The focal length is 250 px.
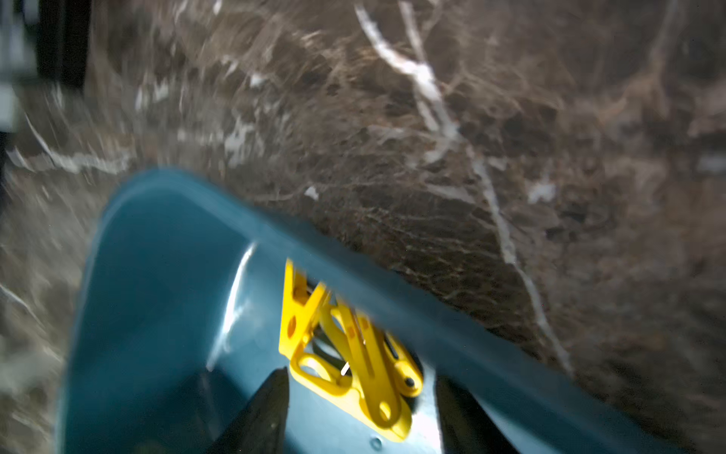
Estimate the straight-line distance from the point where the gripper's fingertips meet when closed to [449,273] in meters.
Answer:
0.05

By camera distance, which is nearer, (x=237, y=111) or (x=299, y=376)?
(x=299, y=376)

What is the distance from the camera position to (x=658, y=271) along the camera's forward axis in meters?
0.08

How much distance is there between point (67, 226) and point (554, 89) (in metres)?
0.40

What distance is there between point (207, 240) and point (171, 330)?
0.05 meters

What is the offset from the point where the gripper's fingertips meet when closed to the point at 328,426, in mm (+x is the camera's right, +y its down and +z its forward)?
(-16, 41, 34)

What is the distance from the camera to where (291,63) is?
140 millimetres

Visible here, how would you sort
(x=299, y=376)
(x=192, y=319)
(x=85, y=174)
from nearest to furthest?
(x=299, y=376), (x=192, y=319), (x=85, y=174)

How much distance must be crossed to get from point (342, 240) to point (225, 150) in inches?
3.87

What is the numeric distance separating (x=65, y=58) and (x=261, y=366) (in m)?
0.31

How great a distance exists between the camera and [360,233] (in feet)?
0.41

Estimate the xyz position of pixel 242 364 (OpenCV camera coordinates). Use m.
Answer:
(-0.070, 0.074, 0.153)

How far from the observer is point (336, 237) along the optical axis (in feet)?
0.42

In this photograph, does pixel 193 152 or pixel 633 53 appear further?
pixel 193 152

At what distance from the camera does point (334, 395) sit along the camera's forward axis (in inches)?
4.38

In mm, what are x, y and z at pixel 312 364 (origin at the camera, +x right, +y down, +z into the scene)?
(-22, 59, 124)

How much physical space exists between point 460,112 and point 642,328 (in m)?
0.09

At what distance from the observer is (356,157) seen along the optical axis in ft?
0.41

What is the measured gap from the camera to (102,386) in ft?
0.39

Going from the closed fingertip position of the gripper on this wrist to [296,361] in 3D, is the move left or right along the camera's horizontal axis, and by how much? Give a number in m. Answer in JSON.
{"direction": "left", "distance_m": 0.031}

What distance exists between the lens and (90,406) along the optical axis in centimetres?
11.6

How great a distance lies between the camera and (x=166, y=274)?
0.12m

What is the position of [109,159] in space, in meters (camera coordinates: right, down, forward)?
(-0.218, -0.060, 0.222)

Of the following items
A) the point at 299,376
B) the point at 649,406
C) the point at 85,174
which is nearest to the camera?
the point at 649,406

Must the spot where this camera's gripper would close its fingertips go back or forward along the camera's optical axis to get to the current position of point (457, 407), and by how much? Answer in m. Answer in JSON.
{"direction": "back", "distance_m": 0.023}

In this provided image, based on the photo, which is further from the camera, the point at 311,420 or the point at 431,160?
the point at 311,420

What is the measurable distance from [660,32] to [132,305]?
220 millimetres
